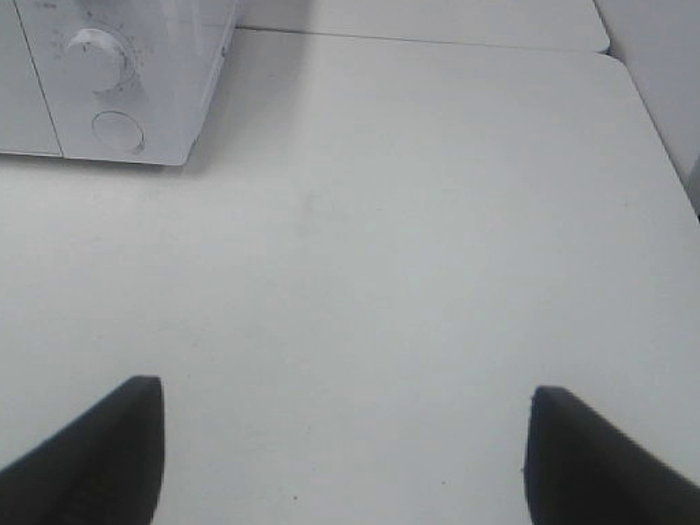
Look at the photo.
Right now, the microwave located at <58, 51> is 42.1 cm from the gripper tips.
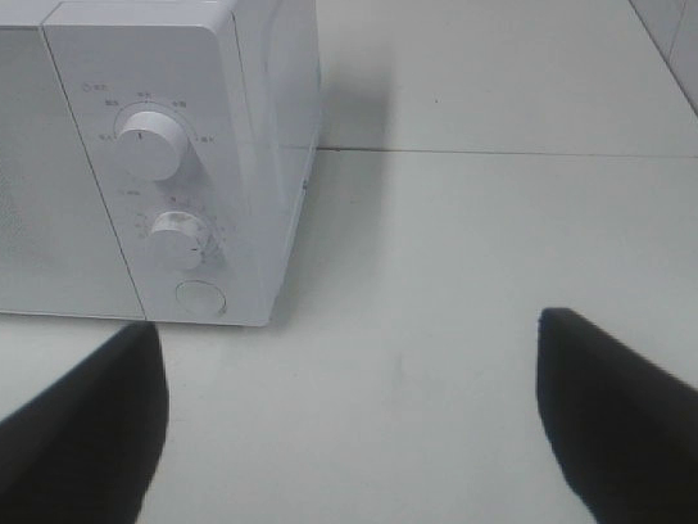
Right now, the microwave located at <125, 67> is 20.8 cm from the gripper tips.
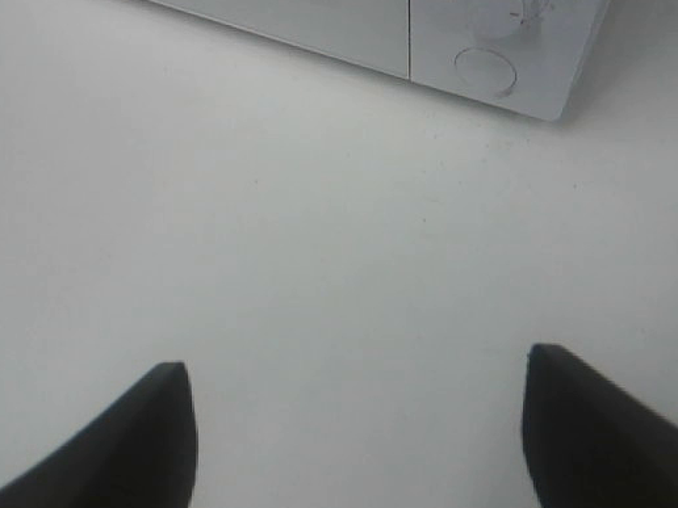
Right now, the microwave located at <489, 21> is 24.8 cm from the gripper tips.
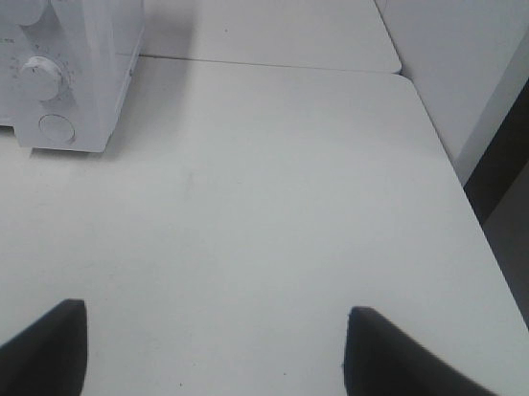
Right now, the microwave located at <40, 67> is 39.1 cm from the gripper tips.
